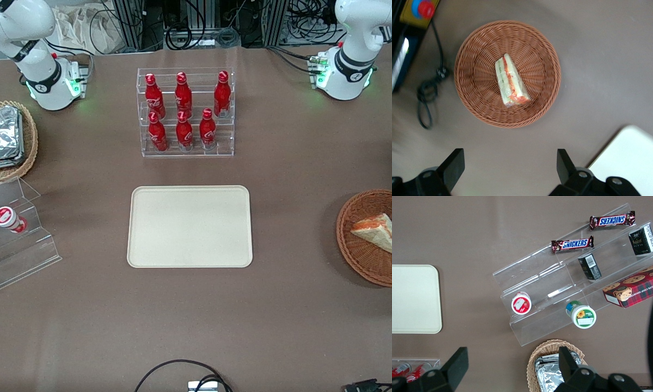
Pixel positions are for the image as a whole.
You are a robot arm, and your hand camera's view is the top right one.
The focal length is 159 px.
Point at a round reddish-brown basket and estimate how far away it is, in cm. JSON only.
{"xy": [474, 102], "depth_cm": 46.9}
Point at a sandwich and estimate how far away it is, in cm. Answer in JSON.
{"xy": [511, 81], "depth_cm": 38.3}
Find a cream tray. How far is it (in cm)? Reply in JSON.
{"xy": [630, 157], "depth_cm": 52.1}
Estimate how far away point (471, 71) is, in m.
0.47
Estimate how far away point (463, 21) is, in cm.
45.4
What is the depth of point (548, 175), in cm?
56.0
